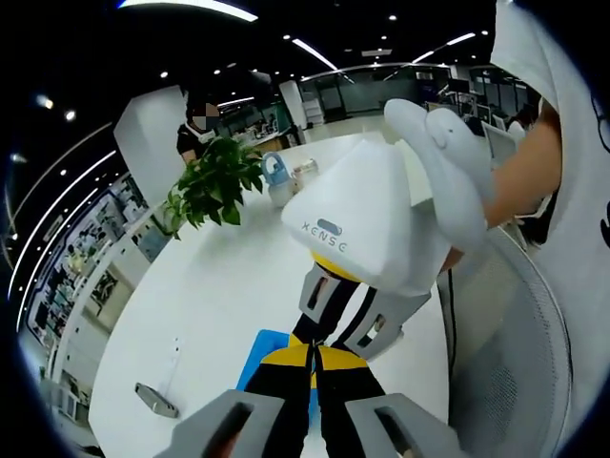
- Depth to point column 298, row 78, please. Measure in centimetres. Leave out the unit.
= 418.9
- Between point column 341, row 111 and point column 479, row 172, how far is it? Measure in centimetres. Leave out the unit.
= 609.1
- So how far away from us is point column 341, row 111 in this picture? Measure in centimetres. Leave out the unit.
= 475.0
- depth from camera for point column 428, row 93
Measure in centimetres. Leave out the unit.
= 319.7
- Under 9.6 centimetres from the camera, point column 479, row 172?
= Yep.
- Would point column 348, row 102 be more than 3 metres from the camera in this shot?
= Yep.
